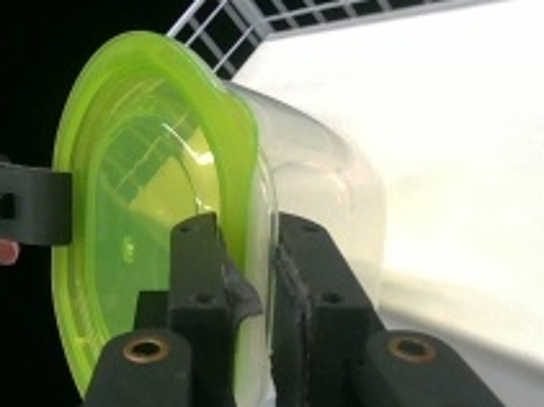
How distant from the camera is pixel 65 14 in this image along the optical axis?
82.6cm

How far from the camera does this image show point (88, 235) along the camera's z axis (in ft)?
0.615

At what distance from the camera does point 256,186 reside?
103mm

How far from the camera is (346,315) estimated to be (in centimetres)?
7.4

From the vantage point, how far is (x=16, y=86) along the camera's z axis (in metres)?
0.815

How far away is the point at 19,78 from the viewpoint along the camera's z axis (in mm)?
814

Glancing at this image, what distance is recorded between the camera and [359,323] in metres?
0.075

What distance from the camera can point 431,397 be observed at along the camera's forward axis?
6.2cm

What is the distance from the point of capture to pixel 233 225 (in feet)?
0.342
